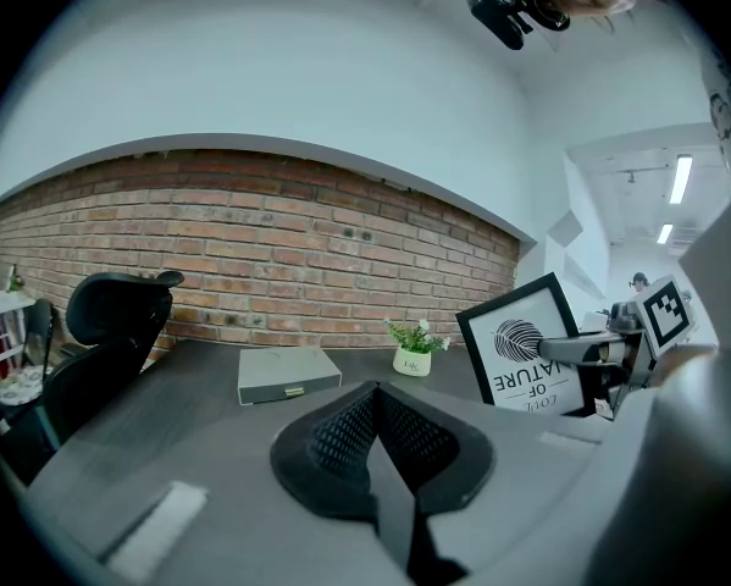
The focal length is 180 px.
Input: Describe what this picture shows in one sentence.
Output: A wrist or gripper camera looks over a dark table holding a flat grey box, a small potted plant and a black-framed print gripped by another gripper, with a brick wall behind and black chairs to the left.
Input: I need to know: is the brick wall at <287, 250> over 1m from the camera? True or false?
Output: false
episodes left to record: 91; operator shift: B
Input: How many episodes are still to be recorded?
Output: 91 episodes
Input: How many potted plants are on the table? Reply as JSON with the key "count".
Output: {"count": 1}
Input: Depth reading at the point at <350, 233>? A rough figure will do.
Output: 0.65m
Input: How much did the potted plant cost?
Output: The photo can't show its price.
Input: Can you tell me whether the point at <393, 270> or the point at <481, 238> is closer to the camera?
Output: the point at <393, 270>
